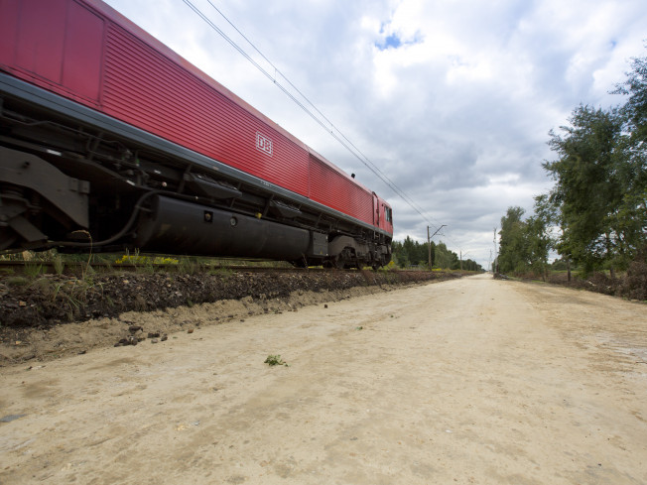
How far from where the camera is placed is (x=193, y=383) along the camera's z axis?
1.91 metres

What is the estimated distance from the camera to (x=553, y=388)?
187 centimetres

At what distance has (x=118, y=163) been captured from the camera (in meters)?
3.95

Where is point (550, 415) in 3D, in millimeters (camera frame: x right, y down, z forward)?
(1169, 889, 1532)

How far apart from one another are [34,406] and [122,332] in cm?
143

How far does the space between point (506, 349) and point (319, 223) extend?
6898 millimetres

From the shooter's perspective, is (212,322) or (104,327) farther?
(212,322)

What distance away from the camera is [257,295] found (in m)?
5.09

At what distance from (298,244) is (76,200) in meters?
4.75

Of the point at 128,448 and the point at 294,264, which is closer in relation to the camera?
the point at 128,448

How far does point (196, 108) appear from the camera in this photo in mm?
5112

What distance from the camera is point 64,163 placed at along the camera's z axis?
354 centimetres

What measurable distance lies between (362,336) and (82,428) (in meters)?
2.39

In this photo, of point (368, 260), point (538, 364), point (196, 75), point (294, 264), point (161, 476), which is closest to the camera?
point (161, 476)

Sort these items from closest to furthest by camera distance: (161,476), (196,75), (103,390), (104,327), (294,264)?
1. (161,476)
2. (103,390)
3. (104,327)
4. (196,75)
5. (294,264)

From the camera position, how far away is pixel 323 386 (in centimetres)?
187

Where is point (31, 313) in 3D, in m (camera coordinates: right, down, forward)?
(-2.43, 0.60, 2.62)

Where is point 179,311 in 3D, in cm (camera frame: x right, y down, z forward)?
(-173, 84, 372)

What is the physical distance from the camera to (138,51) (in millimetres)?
4243

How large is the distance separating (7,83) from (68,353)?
251cm

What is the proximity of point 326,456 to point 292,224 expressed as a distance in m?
6.75

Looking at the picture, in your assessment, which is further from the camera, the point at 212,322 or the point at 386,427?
the point at 212,322

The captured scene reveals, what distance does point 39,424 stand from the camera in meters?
1.42
